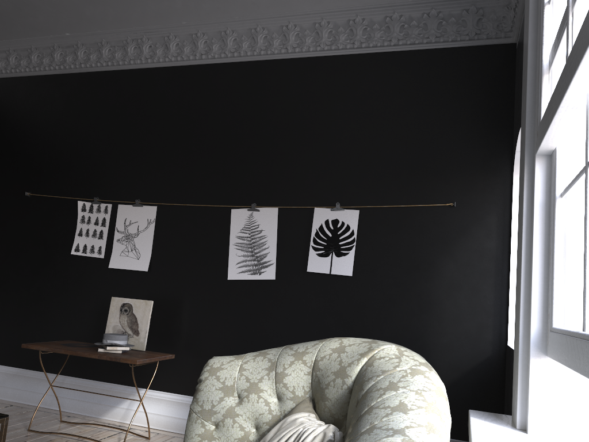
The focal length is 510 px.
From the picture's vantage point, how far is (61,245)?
5.32 metres

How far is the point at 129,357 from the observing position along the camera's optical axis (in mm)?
4078

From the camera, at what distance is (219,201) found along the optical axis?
4.83 metres

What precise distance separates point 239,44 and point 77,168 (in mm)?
2160

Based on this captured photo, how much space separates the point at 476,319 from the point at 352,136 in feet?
6.08

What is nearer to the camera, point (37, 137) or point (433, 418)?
point (433, 418)

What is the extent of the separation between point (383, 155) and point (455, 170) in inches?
24.3

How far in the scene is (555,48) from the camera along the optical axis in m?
1.69

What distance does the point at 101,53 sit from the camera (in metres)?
5.44

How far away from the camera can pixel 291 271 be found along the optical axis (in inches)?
178

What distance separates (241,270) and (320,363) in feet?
7.69

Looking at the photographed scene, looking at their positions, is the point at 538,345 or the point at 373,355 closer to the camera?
the point at 538,345

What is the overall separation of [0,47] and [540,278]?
20.7 feet

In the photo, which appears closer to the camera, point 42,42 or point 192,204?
point 192,204

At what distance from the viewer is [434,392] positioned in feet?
5.86

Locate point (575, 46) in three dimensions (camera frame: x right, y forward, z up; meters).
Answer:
(0.68, 1.23, 0.45)

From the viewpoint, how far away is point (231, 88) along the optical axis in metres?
4.97

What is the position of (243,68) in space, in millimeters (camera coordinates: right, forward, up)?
(-495, 4957, 1583)

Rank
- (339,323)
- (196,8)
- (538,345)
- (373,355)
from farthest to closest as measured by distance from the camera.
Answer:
1. (196,8)
2. (339,323)
3. (373,355)
4. (538,345)

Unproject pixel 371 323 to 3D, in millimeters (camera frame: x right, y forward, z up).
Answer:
(641, 4227, -767)

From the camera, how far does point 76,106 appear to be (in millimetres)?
5532

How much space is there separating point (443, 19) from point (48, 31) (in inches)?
162

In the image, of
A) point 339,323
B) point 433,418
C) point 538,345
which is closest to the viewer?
point 433,418
